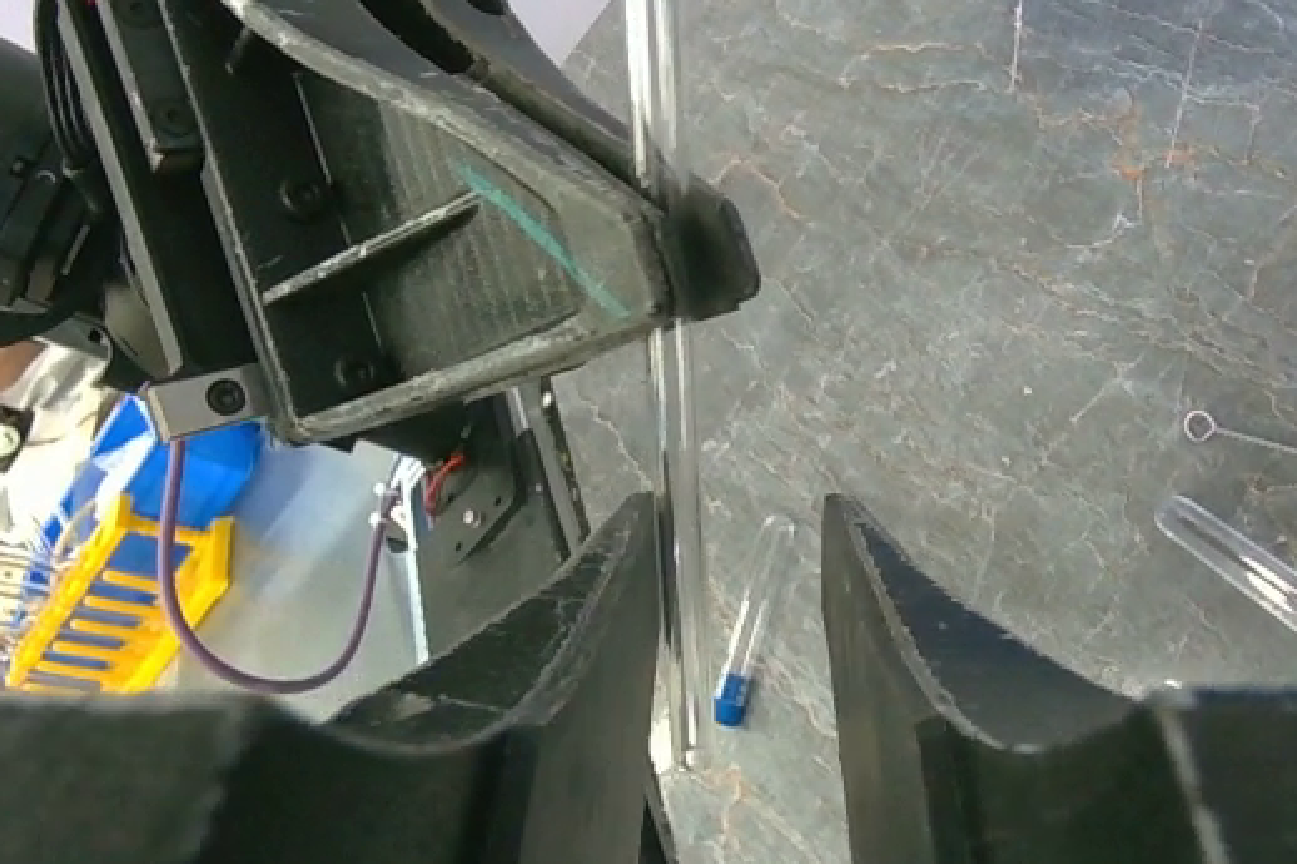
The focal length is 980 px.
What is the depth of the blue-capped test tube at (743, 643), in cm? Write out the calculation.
Real size ≈ 8.5 cm
Edge pixels: (717, 723), (785, 519)
Apparent size = √((785 − 717)² + (723 − 519)²) = 215 px
Depth = focal length × real size ÷ apparent size = 980 × 8.5 ÷ 215 = 38.7 cm
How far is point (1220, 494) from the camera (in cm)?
28.8
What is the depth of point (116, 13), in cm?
15.2
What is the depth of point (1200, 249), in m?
0.32
